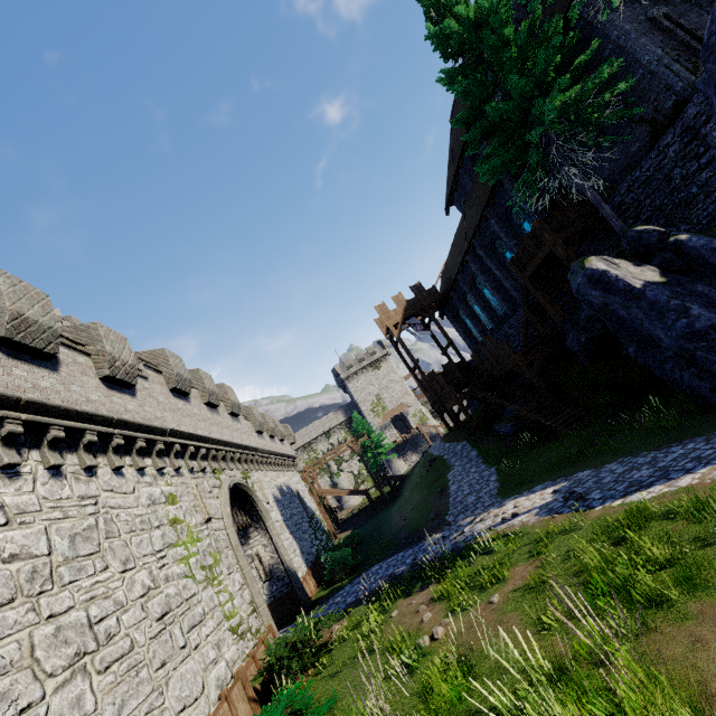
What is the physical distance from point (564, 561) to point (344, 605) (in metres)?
9.53

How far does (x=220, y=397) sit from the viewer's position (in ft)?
66.1

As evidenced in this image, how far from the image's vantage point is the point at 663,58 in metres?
11.8

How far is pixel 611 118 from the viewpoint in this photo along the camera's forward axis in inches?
487

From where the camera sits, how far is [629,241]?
497 inches

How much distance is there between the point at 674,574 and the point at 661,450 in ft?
20.1

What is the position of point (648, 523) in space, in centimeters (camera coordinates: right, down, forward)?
(589, 335, 726)

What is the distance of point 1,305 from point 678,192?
795 inches

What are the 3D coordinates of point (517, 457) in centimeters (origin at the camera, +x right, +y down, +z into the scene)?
(837, 520, 1880)

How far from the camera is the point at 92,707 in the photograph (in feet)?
19.5

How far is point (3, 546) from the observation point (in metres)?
5.98

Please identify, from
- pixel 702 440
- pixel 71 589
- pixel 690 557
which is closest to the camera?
pixel 690 557

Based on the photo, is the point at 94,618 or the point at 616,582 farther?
the point at 94,618

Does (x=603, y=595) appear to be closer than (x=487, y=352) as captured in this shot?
Yes

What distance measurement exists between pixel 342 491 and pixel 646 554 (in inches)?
1381

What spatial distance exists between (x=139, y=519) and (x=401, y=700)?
292 inches

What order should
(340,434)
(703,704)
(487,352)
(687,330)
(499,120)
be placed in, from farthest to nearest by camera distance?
(340,434) → (487,352) → (499,120) → (687,330) → (703,704)

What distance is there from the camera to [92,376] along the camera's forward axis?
9930 millimetres

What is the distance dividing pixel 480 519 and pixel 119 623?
38.5 feet

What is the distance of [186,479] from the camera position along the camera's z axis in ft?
41.9

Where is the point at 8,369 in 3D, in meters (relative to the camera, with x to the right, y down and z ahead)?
(-7.17, 0.24, 7.34)

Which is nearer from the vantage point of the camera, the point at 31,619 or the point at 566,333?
the point at 31,619

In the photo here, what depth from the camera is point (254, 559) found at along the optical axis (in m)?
17.7
